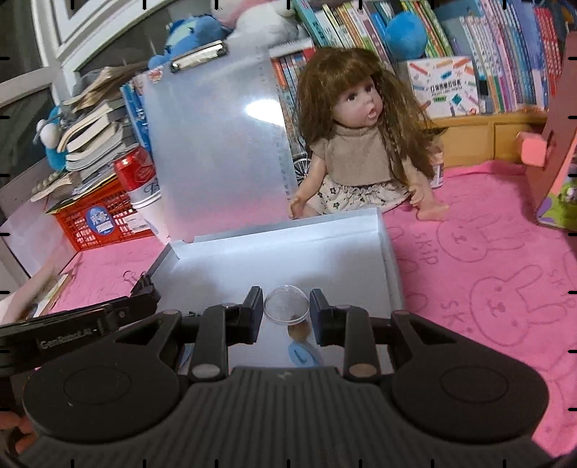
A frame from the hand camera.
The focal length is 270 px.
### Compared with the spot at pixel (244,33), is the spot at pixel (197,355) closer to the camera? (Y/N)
Y

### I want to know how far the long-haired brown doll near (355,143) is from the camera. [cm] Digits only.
32.6

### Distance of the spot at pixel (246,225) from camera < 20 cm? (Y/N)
N

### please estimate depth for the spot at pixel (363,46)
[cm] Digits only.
36.1

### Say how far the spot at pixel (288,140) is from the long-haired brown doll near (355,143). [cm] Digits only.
10.3

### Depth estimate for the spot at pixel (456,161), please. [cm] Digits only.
37.5

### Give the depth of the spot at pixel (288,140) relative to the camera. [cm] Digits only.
37.9

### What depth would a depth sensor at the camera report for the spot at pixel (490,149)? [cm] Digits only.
34.2

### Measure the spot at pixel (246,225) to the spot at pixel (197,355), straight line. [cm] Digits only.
35.3

